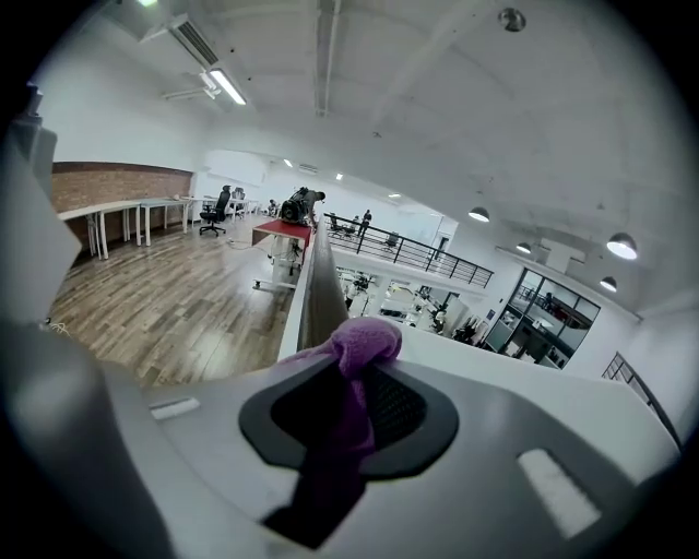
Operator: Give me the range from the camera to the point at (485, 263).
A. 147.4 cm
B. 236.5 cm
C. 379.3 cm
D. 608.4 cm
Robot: D
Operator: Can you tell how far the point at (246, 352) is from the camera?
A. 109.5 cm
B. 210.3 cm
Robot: A
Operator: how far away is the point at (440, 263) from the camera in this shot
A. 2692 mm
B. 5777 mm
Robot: B
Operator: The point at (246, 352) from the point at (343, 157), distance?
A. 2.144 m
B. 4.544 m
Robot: B
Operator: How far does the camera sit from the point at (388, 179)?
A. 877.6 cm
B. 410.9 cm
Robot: B
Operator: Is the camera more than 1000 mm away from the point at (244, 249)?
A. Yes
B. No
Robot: A
